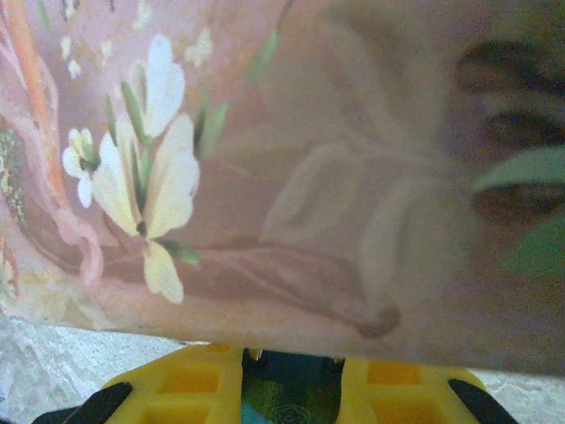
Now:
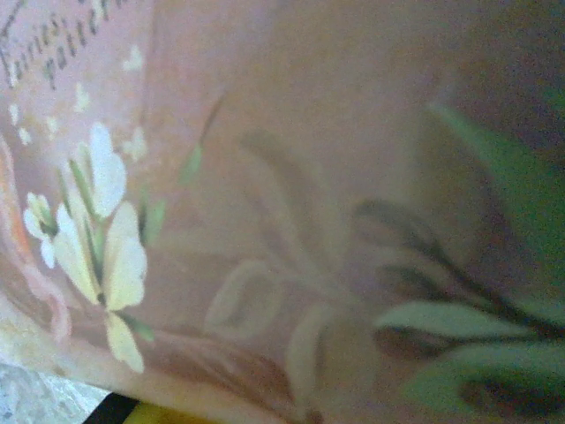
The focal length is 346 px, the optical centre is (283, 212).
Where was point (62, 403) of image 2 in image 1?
[57, 386]
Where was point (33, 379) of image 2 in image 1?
[30, 360]
